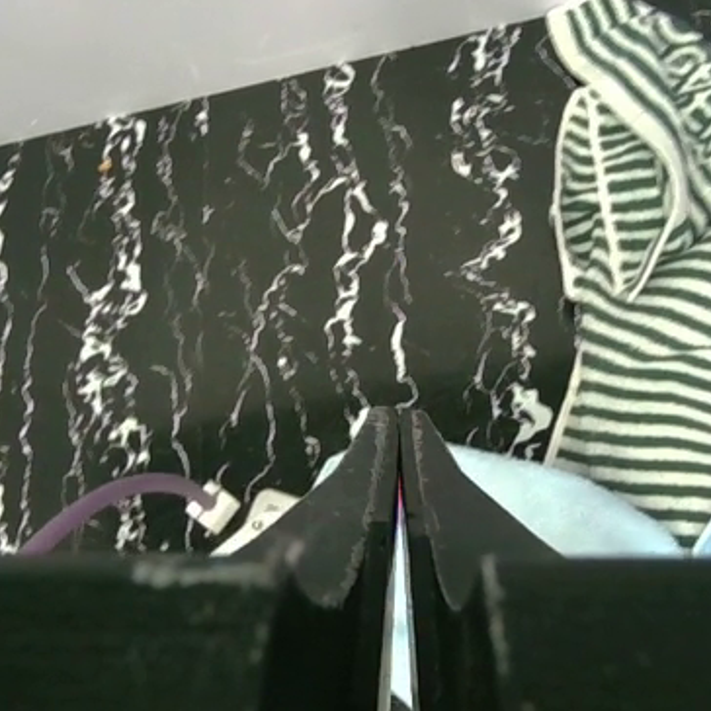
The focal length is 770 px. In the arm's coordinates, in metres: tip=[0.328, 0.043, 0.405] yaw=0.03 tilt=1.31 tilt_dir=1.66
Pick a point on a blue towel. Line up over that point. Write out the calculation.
Blue towel: at (579, 516)
Spot straight below the gripper: (534, 604)
Offset right in the picture ≈ 0.034 m
Offset up in the picture ≈ 0.045 m
Picture right, in the arm's axes = (cos(yaw), sin(yaw)) = (cos(0.03), sin(0.03)) = (1.000, 0.030)
Picture up, in the arm's axes = (-sin(yaw), cos(yaw)) = (-0.030, 1.000)
Move = offset right · picture right + offset up · picture up = 0.034 · (1.000, 0.030) + 0.045 · (-0.030, 1.000) = (0.033, 0.046) m
Goal = tip + move = (0.328, 0.043) + (0.033, 0.046) = (0.361, 0.089) m
Length of the move = √(0.033² + 0.046²) = 0.057 m
Lined up to begin with (within 0.02 m)? 0.057 ≥ 0.02, so no
